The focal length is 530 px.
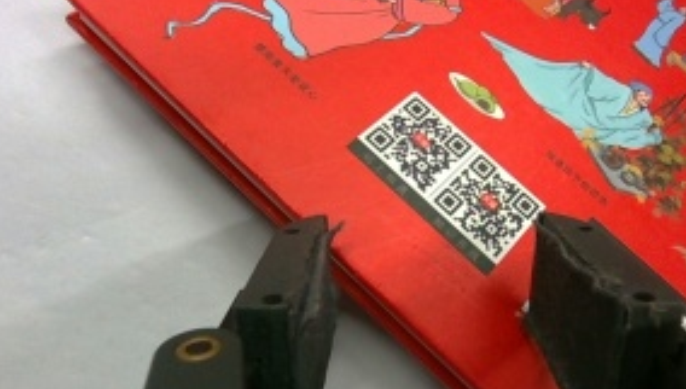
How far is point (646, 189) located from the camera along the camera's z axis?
12.2cm

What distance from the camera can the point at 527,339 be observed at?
97 millimetres

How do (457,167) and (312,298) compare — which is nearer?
(312,298)

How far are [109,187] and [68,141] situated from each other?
15 millimetres

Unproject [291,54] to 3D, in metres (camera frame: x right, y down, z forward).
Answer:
(-0.011, -0.031, 0.119)

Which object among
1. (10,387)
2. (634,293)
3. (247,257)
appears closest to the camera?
(634,293)

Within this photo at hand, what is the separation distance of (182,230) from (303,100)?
0.04 metres

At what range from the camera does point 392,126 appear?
0.11m

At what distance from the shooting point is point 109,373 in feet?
0.35

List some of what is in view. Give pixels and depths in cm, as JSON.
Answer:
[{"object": "book", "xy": [554, 85], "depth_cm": 13.6}]

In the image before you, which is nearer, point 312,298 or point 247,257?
point 312,298

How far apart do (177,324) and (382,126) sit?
61 mm

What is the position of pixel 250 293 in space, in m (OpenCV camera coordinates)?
(-0.012, 0.013, 0.071)

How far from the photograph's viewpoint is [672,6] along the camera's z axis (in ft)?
0.55

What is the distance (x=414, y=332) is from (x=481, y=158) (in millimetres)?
43

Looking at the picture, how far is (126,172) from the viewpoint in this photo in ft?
0.42

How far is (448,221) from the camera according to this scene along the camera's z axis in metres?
0.10

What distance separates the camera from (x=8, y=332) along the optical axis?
0.347ft
